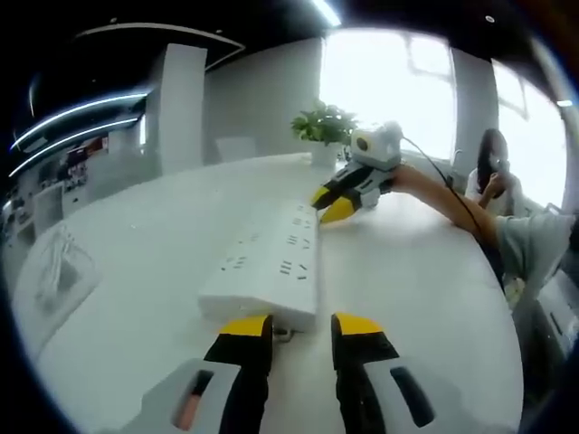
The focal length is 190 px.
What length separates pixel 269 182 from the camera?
52.0 centimetres

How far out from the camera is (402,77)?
137.2cm

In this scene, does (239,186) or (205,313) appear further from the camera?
(239,186)

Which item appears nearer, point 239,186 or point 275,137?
point 239,186

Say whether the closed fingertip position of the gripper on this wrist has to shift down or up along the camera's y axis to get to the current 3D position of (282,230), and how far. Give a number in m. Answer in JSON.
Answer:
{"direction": "up", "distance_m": 0.046}

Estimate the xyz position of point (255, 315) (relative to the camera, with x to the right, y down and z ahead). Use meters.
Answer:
(-0.026, 0.056, 0.110)

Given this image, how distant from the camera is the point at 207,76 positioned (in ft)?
6.909

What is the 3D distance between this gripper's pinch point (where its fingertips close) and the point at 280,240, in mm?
66

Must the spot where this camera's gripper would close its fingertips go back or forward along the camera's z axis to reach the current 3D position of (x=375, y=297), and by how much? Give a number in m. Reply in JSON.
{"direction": "forward", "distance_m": 0.031}

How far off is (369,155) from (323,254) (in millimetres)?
174

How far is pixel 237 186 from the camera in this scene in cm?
47.1

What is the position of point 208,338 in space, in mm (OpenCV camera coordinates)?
(-63, 80, 109)

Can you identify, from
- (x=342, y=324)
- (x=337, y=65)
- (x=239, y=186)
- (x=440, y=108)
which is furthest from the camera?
(x=337, y=65)

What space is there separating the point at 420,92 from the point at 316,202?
2.176 metres

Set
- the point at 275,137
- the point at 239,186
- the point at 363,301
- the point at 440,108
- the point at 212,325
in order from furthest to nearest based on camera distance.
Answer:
the point at 275,137 → the point at 440,108 → the point at 239,186 → the point at 363,301 → the point at 212,325

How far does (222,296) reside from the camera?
0.353 ft

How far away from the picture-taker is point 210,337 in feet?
0.362

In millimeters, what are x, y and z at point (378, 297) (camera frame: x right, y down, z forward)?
(74, 65, 155)

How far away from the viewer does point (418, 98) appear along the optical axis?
4.603 ft

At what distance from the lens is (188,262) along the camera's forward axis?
184mm

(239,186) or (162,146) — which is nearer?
(239,186)

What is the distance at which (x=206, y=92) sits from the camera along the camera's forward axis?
2.250 metres

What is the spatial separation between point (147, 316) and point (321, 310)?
0.148 m

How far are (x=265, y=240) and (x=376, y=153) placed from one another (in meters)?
0.210

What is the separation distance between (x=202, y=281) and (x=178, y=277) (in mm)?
28

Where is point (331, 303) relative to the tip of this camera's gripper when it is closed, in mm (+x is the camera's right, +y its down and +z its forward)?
(31, 14, 26)

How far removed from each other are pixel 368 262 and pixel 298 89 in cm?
239.7
